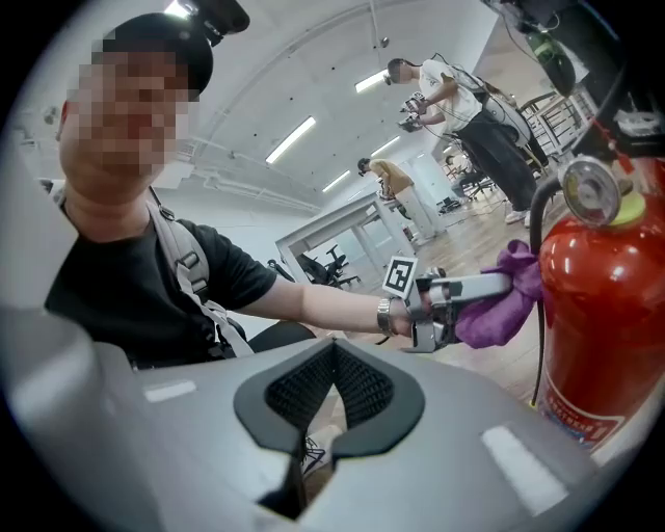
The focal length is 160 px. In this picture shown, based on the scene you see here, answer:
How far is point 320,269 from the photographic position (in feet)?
7.011

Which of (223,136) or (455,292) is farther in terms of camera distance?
(223,136)

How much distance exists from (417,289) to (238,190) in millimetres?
3651

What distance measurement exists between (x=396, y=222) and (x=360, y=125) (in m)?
4.879

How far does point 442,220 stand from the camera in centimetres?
183.9

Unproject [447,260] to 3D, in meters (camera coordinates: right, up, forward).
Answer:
(0.867, 0.012, 1.082)

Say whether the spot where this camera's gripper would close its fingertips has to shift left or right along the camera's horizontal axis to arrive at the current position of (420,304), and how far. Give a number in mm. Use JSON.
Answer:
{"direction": "right", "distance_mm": 126}

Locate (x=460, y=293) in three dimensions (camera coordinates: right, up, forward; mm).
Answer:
(153, -39, 162)

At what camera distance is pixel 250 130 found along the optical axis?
2.392 metres

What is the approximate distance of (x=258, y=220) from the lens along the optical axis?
355.0cm

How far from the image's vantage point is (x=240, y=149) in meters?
2.649

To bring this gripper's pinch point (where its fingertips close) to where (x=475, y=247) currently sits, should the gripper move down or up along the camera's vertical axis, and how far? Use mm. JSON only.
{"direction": "up", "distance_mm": 157}

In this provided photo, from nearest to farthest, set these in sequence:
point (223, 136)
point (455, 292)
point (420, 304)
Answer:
point (455, 292) → point (420, 304) → point (223, 136)

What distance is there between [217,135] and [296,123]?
176.5 cm

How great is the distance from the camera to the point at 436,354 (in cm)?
44.4

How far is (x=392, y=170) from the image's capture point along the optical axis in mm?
1814

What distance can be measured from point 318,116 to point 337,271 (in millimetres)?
3779

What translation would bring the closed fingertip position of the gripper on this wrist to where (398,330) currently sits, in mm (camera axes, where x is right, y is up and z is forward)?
(114, -66, 141)

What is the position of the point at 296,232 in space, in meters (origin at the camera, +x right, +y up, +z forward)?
(-0.230, 0.171, 0.878)

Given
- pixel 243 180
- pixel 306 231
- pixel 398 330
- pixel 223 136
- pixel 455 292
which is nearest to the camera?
pixel 455 292

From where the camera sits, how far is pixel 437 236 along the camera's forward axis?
1.900 m

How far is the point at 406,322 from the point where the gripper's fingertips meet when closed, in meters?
0.183

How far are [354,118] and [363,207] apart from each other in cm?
454.2

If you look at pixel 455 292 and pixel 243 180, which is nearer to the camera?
pixel 455 292

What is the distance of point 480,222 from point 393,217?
1.093 metres

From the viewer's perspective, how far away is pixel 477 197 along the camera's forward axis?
239.4 cm

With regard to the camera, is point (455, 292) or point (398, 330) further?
point (398, 330)
